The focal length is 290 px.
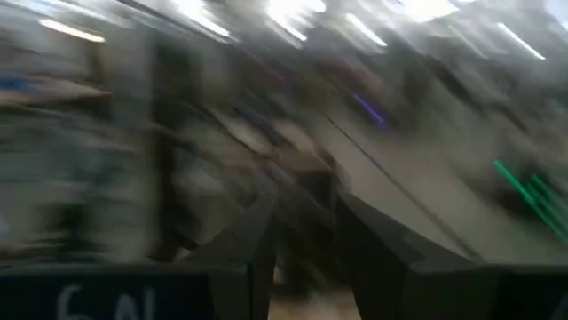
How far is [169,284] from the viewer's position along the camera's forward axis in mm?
34

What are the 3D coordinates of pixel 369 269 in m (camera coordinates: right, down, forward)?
(0.023, 0.029, 0.076)

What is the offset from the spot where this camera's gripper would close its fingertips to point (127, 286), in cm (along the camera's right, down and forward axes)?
(-2.9, -0.4, -7.6)

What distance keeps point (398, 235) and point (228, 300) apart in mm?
46

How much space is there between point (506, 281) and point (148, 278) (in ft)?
0.14

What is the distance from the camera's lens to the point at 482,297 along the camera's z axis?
3.9 centimetres

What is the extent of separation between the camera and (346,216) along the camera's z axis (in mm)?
92

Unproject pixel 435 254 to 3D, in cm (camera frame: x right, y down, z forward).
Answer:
(3.3, 2.1, 6.2)

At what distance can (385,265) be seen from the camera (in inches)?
2.63

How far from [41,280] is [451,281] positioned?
0.06 m

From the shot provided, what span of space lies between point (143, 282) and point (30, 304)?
14mm

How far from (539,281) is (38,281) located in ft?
0.19

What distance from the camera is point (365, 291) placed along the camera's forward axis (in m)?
0.08

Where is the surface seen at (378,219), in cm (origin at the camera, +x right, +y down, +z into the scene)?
(2.7, 1.6, 8.0)

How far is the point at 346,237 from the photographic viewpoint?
0.301ft

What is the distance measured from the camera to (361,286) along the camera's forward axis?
81mm

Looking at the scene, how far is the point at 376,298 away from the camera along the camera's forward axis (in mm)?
72

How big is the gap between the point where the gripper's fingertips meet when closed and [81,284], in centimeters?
8.3

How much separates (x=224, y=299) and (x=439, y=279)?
0.118 feet

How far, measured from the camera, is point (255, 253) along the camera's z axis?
6.3 cm
